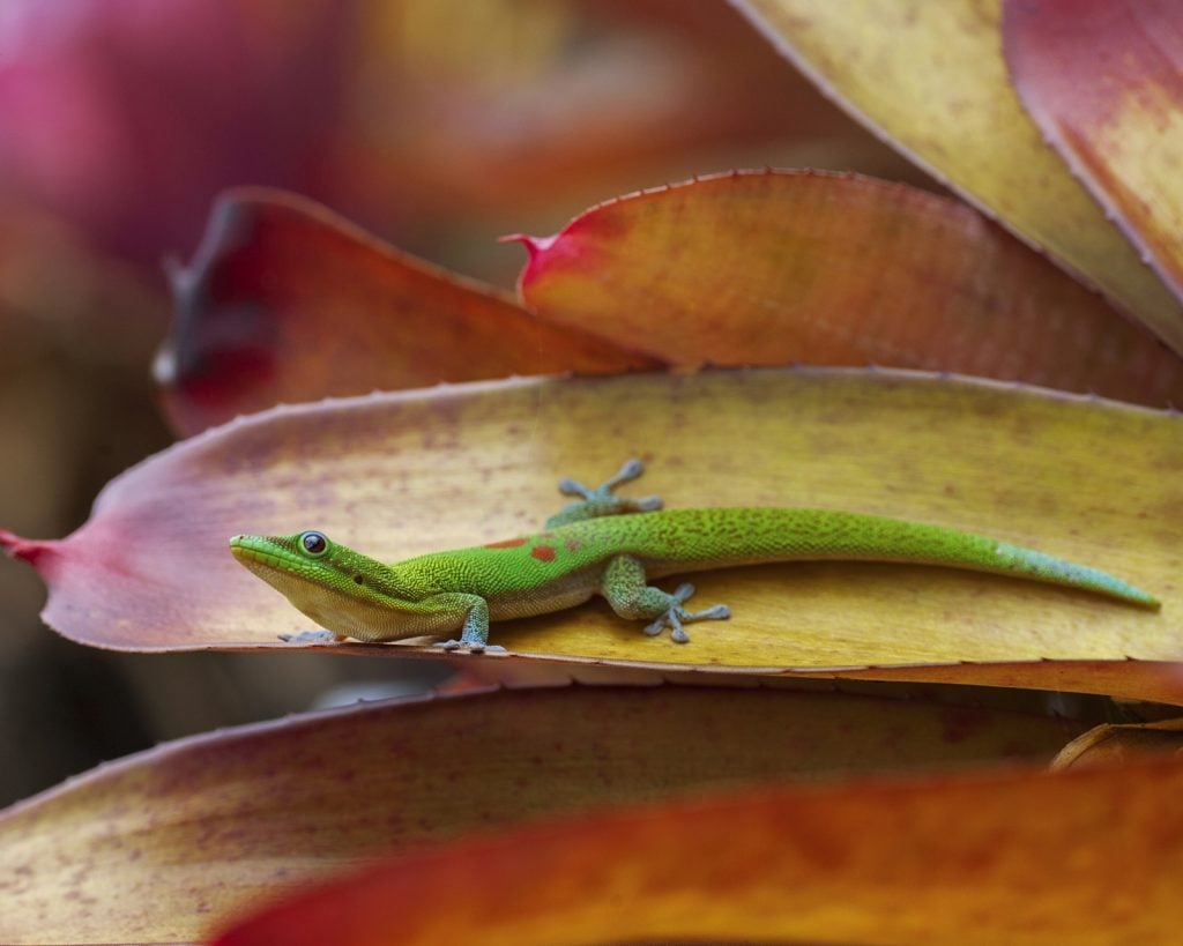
- Determine the length of the green gecko at column 612, row 566.
a. 10 cm
b. 15 cm
- a. 10 cm
- Estimate the camera's range to the green gecko at column 612, row 566.
a. 7 cm
b. 40 cm
c. 23 cm
d. 13 cm
- c. 23 cm
